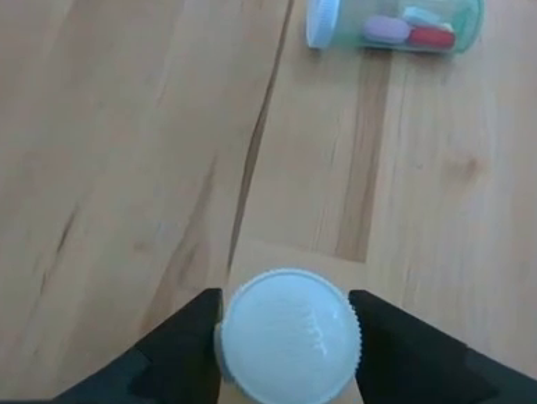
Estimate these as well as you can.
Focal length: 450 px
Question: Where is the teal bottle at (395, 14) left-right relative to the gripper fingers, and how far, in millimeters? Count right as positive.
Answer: 47

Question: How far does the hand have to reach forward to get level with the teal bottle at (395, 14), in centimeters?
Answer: 9.3

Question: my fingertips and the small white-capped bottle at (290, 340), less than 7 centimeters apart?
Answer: yes

